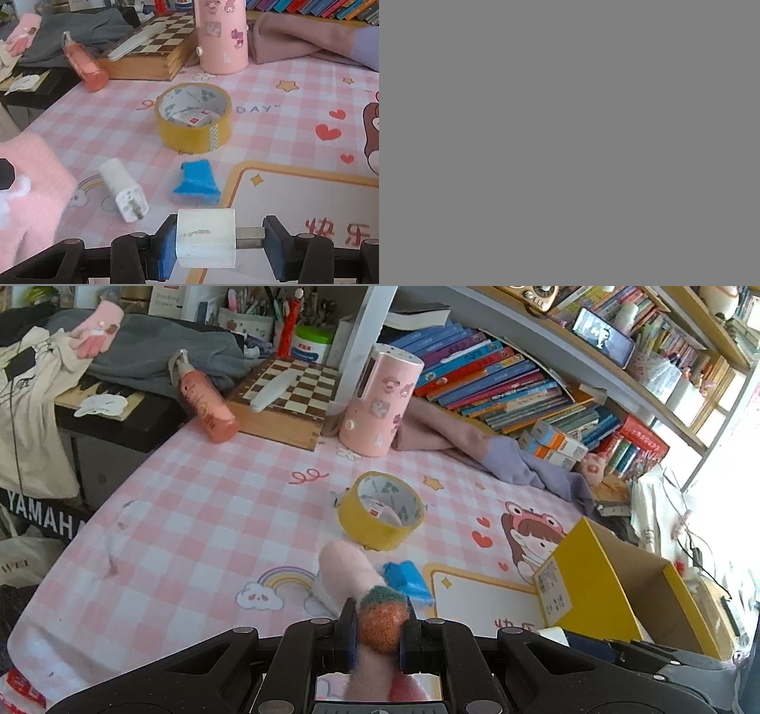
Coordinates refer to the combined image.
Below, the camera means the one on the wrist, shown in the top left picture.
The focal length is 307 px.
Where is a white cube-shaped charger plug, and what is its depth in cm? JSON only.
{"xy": [207, 239], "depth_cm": 11.9}
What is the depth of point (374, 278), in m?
0.064
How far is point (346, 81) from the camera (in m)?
0.460
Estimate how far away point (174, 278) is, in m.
0.235
